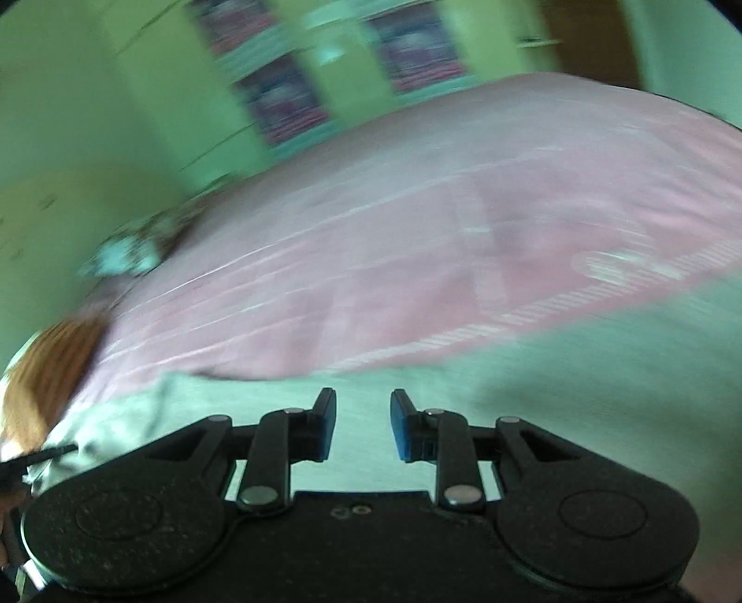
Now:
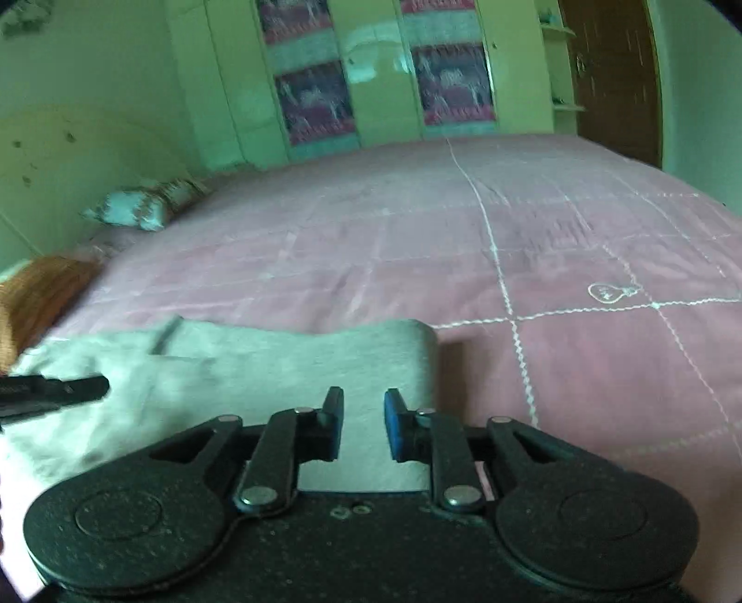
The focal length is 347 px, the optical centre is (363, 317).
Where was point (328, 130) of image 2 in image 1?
[301, 122]
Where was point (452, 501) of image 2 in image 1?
on the gripper
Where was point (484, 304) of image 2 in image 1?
[466, 307]
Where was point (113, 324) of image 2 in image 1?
[122, 385]
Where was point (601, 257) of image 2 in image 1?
[597, 216]
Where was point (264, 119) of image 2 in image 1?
[236, 127]
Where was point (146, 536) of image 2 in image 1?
on the gripper
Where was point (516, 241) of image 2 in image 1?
[499, 215]
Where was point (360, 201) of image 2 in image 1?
[334, 199]
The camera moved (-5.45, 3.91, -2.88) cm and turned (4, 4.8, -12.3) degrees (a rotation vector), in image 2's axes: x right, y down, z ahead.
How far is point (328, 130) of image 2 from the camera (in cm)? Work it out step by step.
Same point in image 1: (301, 122)
Lens distortion: too large to triangulate
Depth by eye: about 175.2 cm
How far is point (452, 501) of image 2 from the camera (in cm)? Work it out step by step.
Same point in image 1: it moves with the camera, so can't triangulate
Depth by eye: about 5.5 cm
